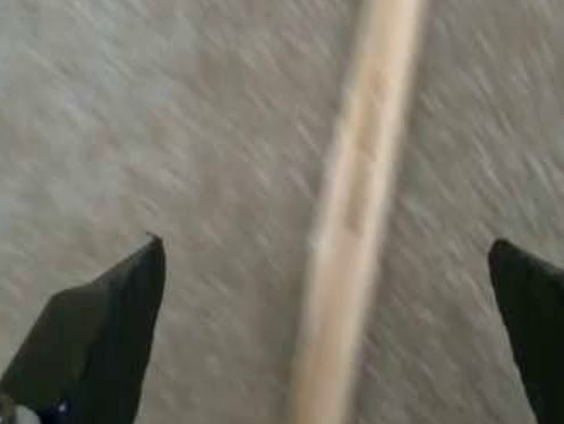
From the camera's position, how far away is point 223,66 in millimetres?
187

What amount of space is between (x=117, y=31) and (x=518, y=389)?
0.161 m

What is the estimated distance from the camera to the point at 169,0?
0.201 meters

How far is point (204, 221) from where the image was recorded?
0.173m

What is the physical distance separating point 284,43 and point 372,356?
3.26 inches

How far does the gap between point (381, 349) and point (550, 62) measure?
0.258ft

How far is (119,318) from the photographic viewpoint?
104mm

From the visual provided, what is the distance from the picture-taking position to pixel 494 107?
0.159m

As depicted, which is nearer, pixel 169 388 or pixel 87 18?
pixel 169 388

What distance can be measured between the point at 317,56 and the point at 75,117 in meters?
0.088

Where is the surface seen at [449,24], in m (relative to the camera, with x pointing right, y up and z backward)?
(0.051, 0.042, -0.170)

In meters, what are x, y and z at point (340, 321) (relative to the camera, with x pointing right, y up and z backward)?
(0.016, -0.023, -0.148)

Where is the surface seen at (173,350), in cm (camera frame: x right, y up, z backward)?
(-3.3, -3.2, -16.3)

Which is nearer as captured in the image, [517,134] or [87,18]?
[517,134]

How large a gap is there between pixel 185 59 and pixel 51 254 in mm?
67

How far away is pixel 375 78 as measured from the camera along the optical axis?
164 mm

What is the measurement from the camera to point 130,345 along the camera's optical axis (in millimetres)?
109

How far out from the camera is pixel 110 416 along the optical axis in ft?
0.318

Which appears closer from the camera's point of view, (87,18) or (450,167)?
(450,167)

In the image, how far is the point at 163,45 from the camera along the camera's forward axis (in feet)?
0.644

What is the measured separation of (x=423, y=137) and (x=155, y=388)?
0.319ft
